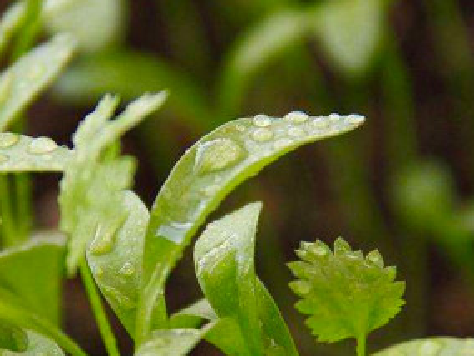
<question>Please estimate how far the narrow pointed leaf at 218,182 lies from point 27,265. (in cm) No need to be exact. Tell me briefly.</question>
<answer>That's roughly 6cm.</answer>
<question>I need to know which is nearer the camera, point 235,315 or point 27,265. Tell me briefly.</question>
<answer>That's point 235,315.</answer>
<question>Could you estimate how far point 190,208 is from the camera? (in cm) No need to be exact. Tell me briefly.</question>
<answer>Estimated at 16cm.</answer>
